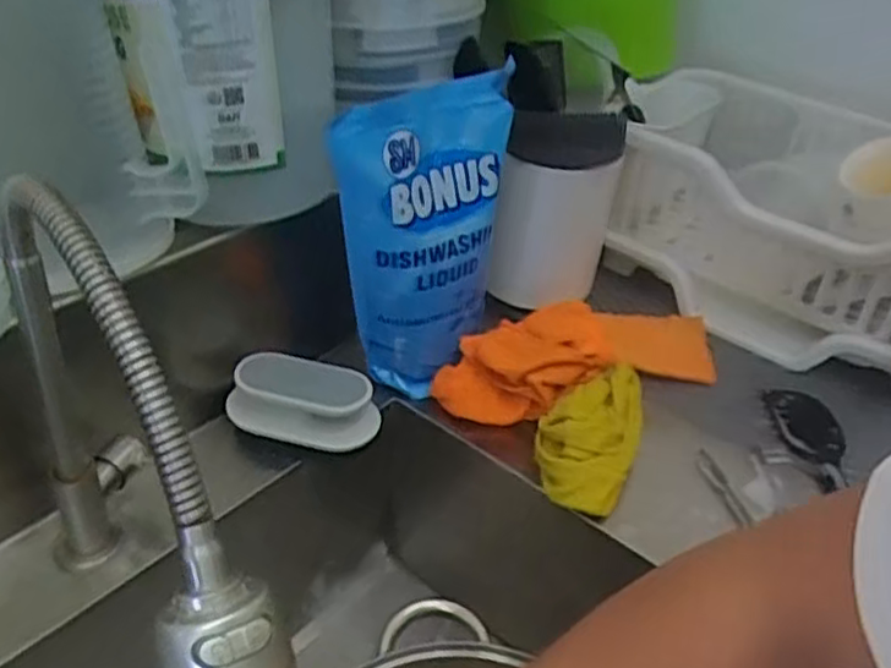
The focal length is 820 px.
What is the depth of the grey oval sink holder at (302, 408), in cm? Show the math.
Edges: (230, 391), (381, 426)
Real size ≈ 11.5 cm
Apparent size = √((381 − 230)² + (426 − 391)²) = 155 px
Distance = focal length × real size ÷ apparent size = 820 × 11.5 ÷ 155 = 60.8 cm
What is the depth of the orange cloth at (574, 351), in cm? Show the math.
Edges: (430, 390), (707, 334)
Real size ≈ 24.0 cm
Apparent size = √((707 − 430)² + (390 − 334)²) = 283 px
Distance = focal length × real size ÷ apparent size = 820 × 24.0 ÷ 283 = 69.5 cm
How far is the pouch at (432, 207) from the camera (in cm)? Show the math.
Edges: (419, 88), (419, 399)
Real size ≈ 23.1 cm
Apparent size = 399 − 88 = 311 px
Distance = focal length × real size ÷ apparent size = 820 × 23.1 ÷ 311 = 60.9 cm
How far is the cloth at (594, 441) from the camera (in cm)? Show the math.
Edges: (617, 364), (568, 509)
Real size ≈ 11.8 cm
Apparent size = √((617 − 568)² + (509 − 364)²) = 153 px
Distance = focal length × real size ÷ apparent size = 820 × 11.8 ÷ 153 = 63.2 cm
